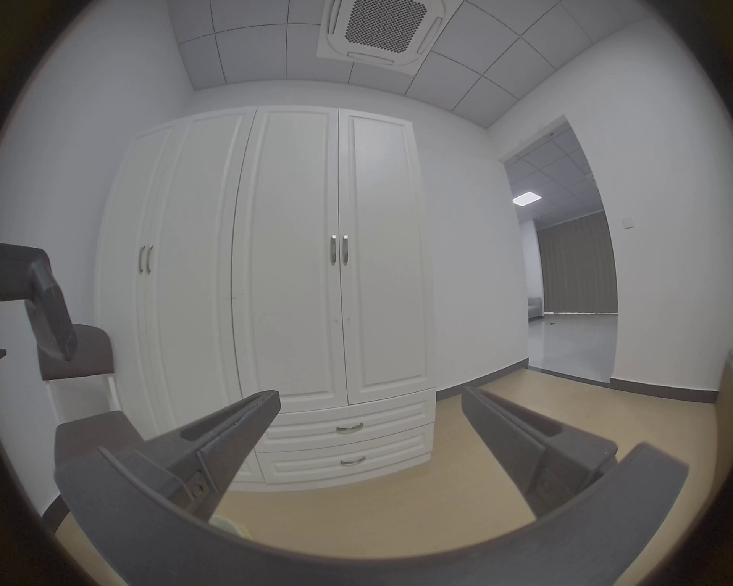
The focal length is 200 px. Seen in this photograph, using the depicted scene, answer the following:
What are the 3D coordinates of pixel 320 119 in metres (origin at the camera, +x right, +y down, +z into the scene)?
(-0.211, -0.795, 0.717)

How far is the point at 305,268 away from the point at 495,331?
5.744 ft

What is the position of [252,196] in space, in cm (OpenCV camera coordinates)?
(-43.4, -36.6, 64.0)

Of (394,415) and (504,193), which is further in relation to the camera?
(504,193)

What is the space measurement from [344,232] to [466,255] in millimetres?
1228

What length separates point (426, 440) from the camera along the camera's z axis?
0.798 m

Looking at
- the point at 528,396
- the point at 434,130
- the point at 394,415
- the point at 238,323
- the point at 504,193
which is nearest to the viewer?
the point at 238,323

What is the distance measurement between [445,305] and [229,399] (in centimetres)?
145.0

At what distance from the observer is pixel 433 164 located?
1490mm

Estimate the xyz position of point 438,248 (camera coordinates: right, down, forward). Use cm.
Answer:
(55.4, -34.6, 146.0)

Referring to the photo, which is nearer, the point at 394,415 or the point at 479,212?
the point at 394,415

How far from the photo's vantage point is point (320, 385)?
68.6cm

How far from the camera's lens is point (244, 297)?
2.057 feet

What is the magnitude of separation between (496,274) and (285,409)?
1.912 meters

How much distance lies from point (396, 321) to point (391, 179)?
0.610 metres

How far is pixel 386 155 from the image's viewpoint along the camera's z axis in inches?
31.33

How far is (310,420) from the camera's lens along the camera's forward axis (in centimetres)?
66.2

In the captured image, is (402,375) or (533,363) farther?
(533,363)

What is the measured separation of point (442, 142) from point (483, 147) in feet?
2.270

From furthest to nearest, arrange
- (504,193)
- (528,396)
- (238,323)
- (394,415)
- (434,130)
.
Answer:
(504,193) > (434,130) > (528,396) > (394,415) > (238,323)

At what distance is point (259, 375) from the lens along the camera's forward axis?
628 millimetres

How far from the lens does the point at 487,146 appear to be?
1771 mm

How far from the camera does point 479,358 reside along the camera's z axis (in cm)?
156.5
